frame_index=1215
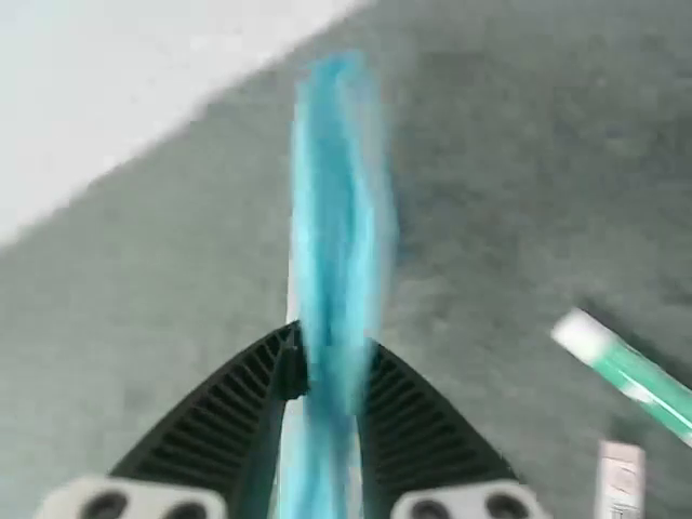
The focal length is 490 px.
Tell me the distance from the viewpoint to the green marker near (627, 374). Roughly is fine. 20 centimeters.
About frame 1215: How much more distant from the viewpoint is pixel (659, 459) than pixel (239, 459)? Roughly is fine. 11 centimeters.
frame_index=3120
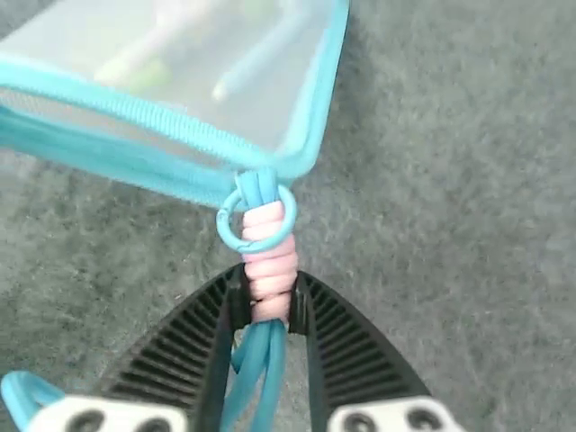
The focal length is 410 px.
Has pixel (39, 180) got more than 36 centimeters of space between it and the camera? No.
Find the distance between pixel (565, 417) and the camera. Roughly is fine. 28 centimeters.
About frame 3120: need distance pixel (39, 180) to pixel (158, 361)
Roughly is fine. 23 centimeters.
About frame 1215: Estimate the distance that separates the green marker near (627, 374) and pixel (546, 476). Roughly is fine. 6 centimeters.
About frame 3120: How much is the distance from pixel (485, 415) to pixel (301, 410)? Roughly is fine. 12 centimeters.
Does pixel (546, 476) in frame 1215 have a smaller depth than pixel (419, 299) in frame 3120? Yes.
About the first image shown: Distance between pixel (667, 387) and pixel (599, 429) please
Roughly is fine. 3 centimeters.
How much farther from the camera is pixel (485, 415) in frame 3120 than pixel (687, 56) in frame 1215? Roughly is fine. 6 centimeters.
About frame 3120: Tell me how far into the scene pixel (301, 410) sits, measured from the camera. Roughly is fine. 26 centimeters.
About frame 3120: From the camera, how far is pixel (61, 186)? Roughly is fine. 27 centimeters.
